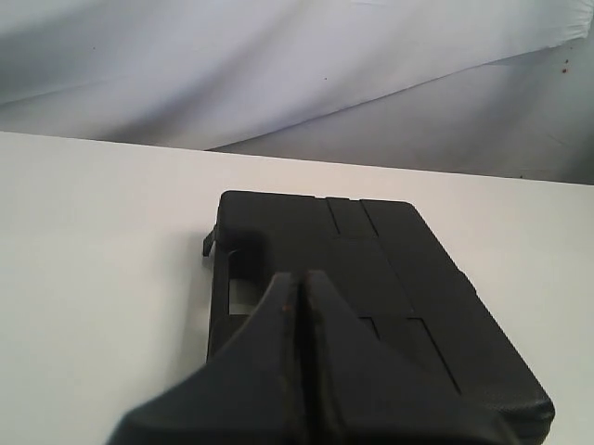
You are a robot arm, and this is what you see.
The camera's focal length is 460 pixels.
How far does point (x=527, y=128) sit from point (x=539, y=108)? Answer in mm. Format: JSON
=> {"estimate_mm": 52}
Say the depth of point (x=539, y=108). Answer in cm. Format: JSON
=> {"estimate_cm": 107}
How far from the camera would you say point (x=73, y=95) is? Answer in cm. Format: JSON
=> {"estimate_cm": 91}
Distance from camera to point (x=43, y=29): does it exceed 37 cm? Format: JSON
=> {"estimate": true}
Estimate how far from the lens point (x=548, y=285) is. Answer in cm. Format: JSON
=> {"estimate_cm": 51}
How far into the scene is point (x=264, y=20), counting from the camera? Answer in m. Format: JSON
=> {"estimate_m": 0.89}
